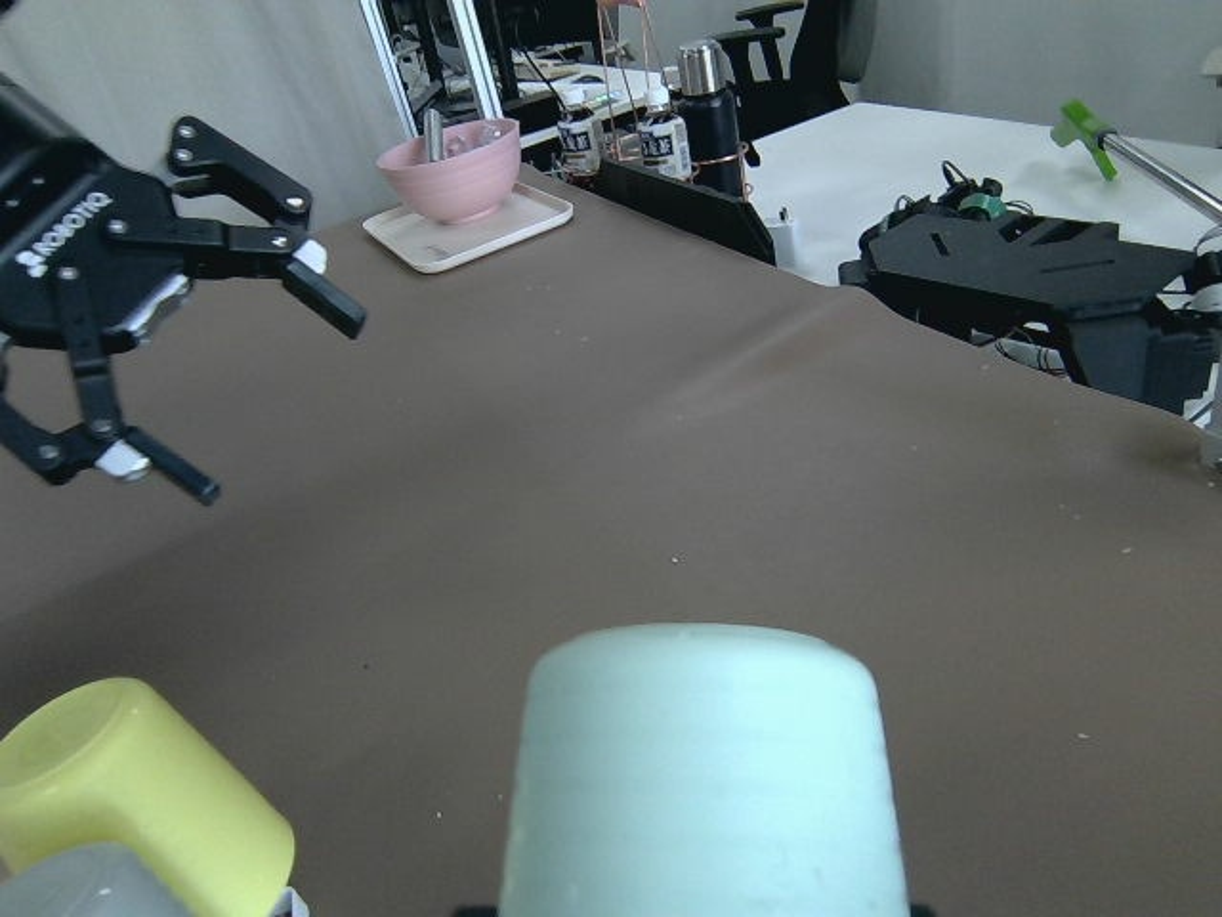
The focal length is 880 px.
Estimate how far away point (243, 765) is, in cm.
47.1
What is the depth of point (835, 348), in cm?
69.9
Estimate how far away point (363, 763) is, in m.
0.45
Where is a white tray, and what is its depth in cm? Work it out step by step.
Position in the image: (430, 247)
Edges: (386, 245), (572, 209)
Span in pixels = √((572 − 386)² + (245 − 209)²) = 189 px
Physical span ≈ 25.6 cm
Distance from the camera = focal length × physical span ÷ span in pixels = 880 × 25.6 ÷ 189 = 119.2 cm
